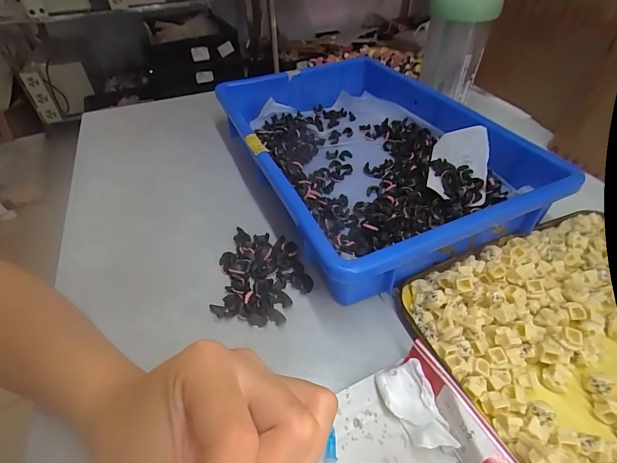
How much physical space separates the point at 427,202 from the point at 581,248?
0.439 ft

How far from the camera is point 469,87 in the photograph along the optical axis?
0.463 m

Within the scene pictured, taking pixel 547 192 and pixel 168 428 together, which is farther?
pixel 547 192

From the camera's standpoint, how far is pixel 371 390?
22.9 centimetres

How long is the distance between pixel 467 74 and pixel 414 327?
36.0cm

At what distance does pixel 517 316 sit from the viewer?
0.244 m

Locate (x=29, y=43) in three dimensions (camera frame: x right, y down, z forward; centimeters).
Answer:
(-159.6, -107.3, 194.3)

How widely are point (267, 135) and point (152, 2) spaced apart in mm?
1842

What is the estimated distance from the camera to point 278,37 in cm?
221.3

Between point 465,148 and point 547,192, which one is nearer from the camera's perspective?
point 547,192

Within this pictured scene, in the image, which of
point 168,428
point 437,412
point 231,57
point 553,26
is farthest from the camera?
point 231,57

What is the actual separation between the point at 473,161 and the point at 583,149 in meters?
0.153

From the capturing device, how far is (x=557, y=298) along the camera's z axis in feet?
0.868

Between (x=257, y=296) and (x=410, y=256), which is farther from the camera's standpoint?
(x=257, y=296)

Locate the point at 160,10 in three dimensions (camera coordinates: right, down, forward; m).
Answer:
(-0.774, -1.155, 1.786)

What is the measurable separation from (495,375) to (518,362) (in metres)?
0.022

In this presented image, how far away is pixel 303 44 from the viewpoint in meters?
2.383

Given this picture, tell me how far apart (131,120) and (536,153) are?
21.21 inches

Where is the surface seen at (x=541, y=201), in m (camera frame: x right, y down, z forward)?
(0.189, -0.024, 0.276)

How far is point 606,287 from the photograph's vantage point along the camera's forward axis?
0.269m

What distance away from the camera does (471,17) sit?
399 mm

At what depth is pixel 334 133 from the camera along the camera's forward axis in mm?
457

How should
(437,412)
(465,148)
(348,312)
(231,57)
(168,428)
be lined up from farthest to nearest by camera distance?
1. (231,57)
2. (465,148)
3. (348,312)
4. (437,412)
5. (168,428)
